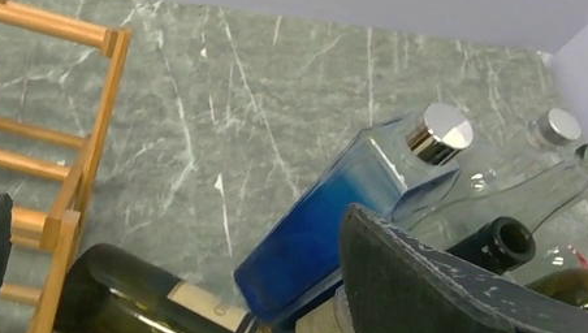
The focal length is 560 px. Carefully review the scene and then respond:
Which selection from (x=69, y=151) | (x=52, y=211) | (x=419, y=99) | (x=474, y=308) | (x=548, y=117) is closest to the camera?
(x=474, y=308)

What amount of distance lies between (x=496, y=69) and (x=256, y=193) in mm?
506

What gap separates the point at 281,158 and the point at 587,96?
574mm

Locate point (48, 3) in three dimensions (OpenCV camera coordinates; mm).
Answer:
(-313, -209, 671)

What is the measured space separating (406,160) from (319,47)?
48.3 cm

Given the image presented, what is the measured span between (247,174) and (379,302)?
0.54m

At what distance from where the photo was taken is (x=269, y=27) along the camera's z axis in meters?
0.80

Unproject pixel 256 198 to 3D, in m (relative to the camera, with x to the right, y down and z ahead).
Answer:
(-0.045, 0.036, 0.650)

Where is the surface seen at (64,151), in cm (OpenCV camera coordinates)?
(-24.9, -1.6, 58.0)

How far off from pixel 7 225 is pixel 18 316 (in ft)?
1.33

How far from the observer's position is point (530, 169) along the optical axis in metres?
0.56

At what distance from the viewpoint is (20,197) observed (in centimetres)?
53.5

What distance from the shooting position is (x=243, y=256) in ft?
1.99

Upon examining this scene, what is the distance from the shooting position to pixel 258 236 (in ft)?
2.06

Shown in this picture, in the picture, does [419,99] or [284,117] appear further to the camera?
[419,99]

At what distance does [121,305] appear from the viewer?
34.2 cm

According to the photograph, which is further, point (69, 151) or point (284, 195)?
point (284, 195)

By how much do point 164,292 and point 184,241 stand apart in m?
0.24

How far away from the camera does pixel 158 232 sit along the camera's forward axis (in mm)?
579

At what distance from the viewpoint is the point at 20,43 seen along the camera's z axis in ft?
2.04

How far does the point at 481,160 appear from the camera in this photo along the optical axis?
1.950 feet

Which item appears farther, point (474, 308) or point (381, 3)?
point (381, 3)

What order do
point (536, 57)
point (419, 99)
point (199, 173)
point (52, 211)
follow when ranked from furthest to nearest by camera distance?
point (536, 57) > point (419, 99) > point (199, 173) > point (52, 211)
